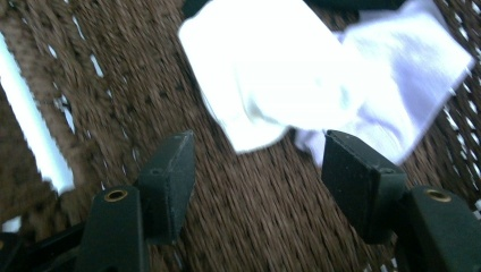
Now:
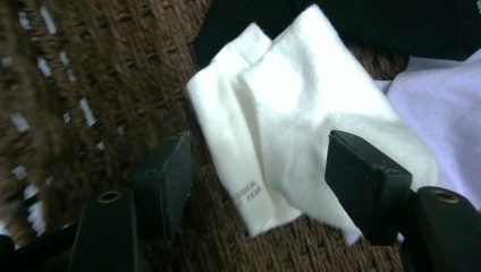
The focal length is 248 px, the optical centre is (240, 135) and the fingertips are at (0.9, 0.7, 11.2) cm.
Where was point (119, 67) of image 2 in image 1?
[123, 28]
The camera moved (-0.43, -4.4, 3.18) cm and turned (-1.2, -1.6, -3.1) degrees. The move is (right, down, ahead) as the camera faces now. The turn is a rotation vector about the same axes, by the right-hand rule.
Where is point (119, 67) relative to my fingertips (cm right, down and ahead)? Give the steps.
In image 1: (123, 28)
Lens distortion: small
Without the rotation = (123, 28) rotated by (1.2, 1.6, 3.1) degrees = (136, 17)
Parallax in y = 17 - 67 = -50 px
Pixels from centre = 17 - 135 = -118 px
Depth = (focal length * move down - pixels from centre * move ahead) / parallax = (248 * (-4.4) - (-118) * 3.18) / (-50) = (-1091.2 - (-375.24)) / (-50) = -715.96 / (-50) = 14.3 cm
Right of the camera = (x - centre x) * depth / focal length = (119 - 240) * 14.3 / 248 = -7.0 cm
Down from the camera = (y - centre y) * depth / focal length = (67 - 135) * 14.3 / 248 = -3.9 cm
Offset = (right, down, depth) - fingertips = (-7.0, -3.9, 14.3) - (0.9, 0.7, 11.2) = (-7.9, -4.6, 3.1) cm
If I closed now, would that point be between the fingertips? no
